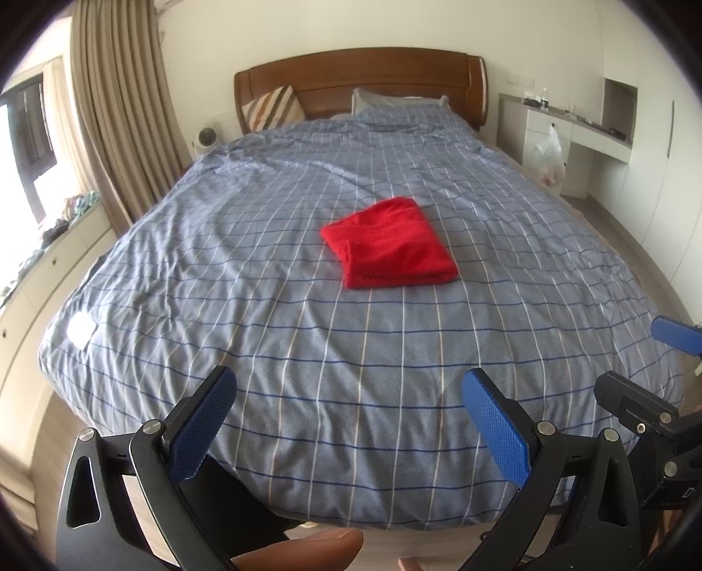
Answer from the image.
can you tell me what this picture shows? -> it shows a bedroom with a folded red cloth lying on a bed with a blue-grey checked cover, with black gripper jaws with blue pads in the foreground.
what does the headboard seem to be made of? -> it looks like it's made of brown wood.
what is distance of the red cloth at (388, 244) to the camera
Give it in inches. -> 16.9
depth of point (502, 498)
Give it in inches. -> 8.7
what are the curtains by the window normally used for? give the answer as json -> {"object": "curtains", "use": "blocking light and giving privacy"}
